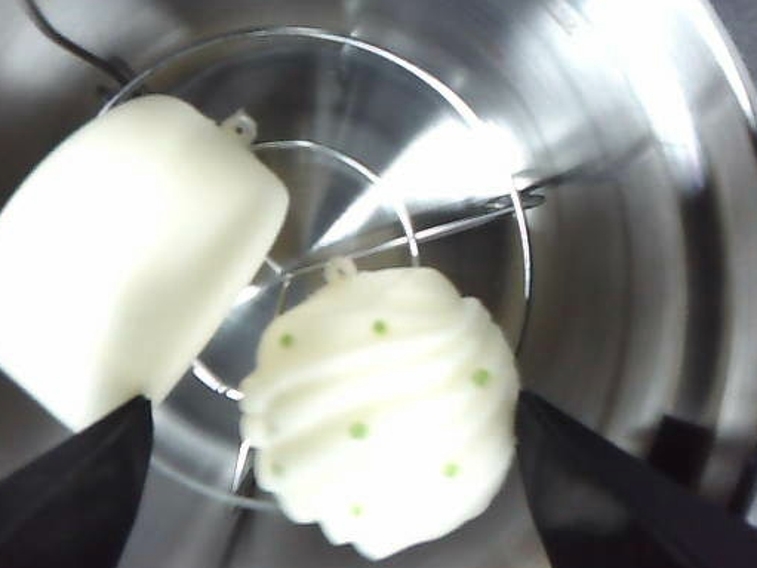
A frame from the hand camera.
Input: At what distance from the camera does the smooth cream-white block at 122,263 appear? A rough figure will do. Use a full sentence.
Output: The depth of the smooth cream-white block at 122,263 is 0.11 m.
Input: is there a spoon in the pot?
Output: no, no spoon in sight
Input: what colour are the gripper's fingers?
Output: the gripper's fingers are black.
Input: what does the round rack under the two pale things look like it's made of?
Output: shiny metal wire
